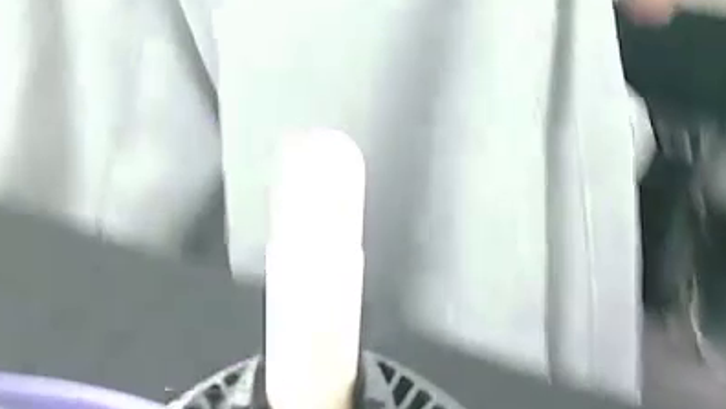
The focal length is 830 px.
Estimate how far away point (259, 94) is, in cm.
60.8
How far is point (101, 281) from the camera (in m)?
0.521
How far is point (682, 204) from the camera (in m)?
1.340
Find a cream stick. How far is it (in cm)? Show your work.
Location: (299, 354)
Edge pixels: (270, 406), (351, 408)
Apparent size = sqrt((351 - 270)^2 + (408 - 406)^2) = 81 px
Real size ≈ 1.2 cm
Depth = focal length * real size / apparent size = 830 * 1.2 / 81 = 12.3 cm
